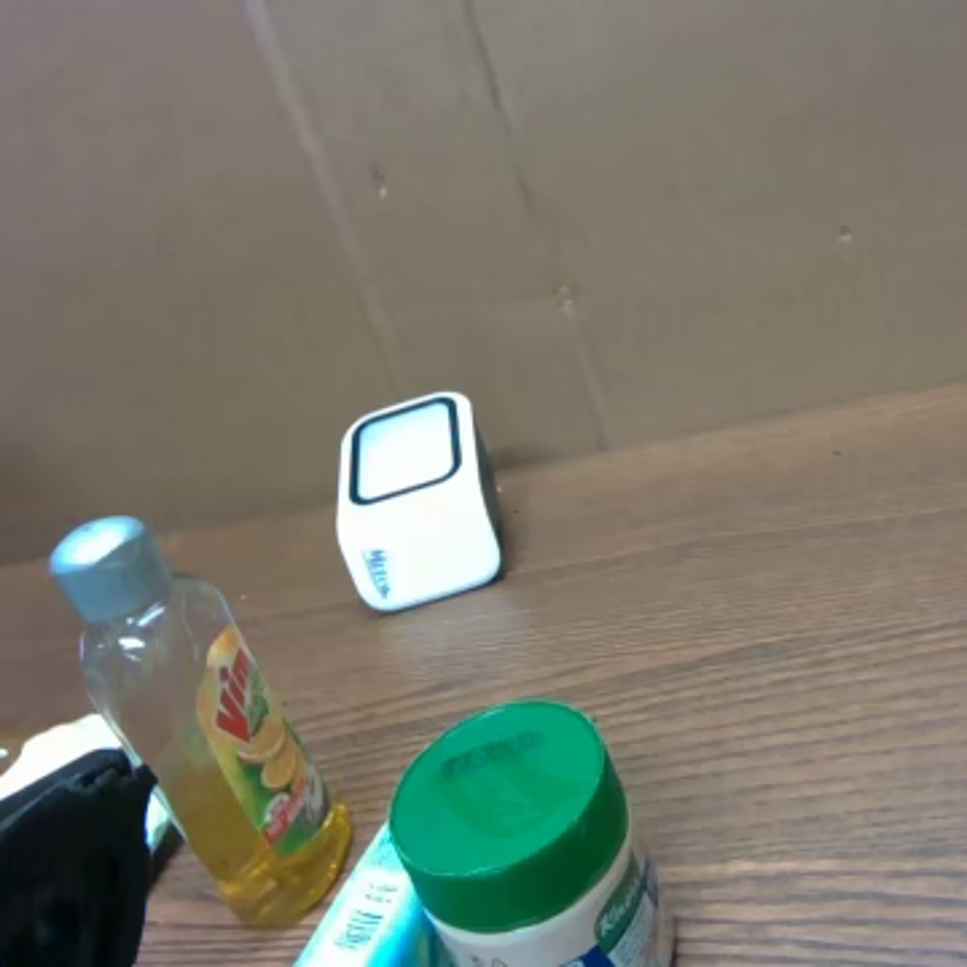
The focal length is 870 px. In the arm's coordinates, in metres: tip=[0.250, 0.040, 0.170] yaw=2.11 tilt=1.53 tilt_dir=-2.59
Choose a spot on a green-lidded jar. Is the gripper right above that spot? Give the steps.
Green-lidded jar: at (522, 834)
Spot straight below the gripper: below the image
Gap right in the image ≈ -0.054 m
Gap up in the image ≈ 0.095 m
Image right, in the arm's axes = (cos(yaw), sin(yaw)) = (cos(2.11), sin(2.11)) = (-0.513, 0.858)
Image up, in the arm's axes = (-sin(yaw), cos(yaw)) = (-0.858, -0.513)
Move = gap right × image right + gap up × image up = -0.054 × (-0.513, 0.858) + 0.095 × (-0.858, -0.513) = (-0.054, -0.095) m
Target = tip + move = (0.250, 0.040) + (-0.054, -0.095) = (0.196, -0.055) m
Distance to move = √((-0.054)² + (-0.095)²) = 0.109 m
Lined up (within 0.02 m)? 0.109 ≥ 0.02, so no
